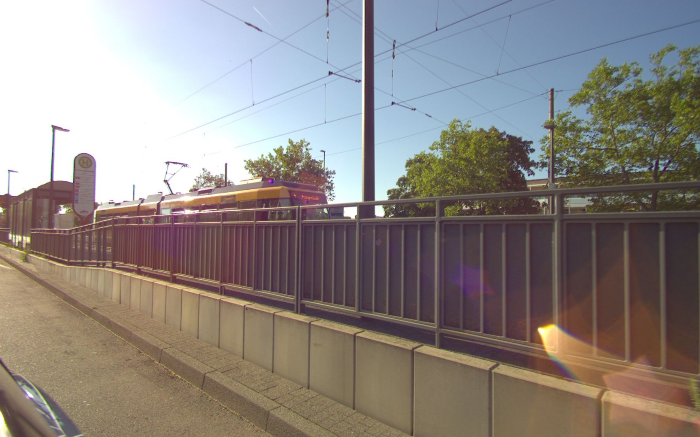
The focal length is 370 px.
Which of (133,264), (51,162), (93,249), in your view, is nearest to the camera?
(133,264)

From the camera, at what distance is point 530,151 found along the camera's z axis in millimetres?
36769

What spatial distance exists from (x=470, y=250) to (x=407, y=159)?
37217 mm

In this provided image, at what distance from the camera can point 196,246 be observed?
476 cm

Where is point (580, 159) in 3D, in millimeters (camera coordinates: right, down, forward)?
(15562, -3864, 25544)

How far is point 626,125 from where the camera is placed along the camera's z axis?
24993 millimetres

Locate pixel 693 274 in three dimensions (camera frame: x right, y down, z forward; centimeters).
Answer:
(147, 23, 164)

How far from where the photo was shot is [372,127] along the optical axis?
3154 millimetres

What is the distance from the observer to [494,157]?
3010cm

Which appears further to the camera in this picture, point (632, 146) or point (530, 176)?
point (530, 176)

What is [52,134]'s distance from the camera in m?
13.4

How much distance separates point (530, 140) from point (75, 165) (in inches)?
1450

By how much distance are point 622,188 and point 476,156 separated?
9.35m

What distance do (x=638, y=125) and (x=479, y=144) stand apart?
9.80 meters

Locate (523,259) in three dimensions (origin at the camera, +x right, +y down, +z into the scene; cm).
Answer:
(96, 22, 209)

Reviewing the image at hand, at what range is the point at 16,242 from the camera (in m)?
17.6

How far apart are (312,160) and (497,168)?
2280 cm

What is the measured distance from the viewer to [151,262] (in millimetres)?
5772

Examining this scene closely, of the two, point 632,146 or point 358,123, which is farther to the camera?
point 632,146

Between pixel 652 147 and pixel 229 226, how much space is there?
28.1 m

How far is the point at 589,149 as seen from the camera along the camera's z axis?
24.8 m

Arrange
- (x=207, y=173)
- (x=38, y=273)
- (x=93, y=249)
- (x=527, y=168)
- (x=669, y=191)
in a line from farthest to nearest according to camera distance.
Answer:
(x=207, y=173)
(x=527, y=168)
(x=669, y=191)
(x=38, y=273)
(x=93, y=249)
